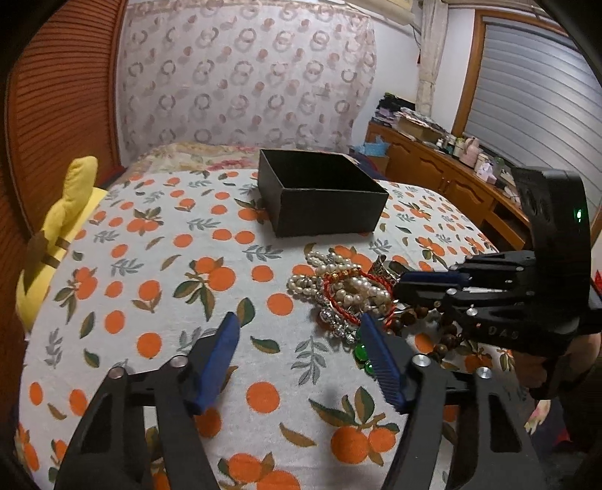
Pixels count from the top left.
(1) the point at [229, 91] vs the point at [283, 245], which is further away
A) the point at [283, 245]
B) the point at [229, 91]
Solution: B
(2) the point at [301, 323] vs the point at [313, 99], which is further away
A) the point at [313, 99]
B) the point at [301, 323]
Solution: A
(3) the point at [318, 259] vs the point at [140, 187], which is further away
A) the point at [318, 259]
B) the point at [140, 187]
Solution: B
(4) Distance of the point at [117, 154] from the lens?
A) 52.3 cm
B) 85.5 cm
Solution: B
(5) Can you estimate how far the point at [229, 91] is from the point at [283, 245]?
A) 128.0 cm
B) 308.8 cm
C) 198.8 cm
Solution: C
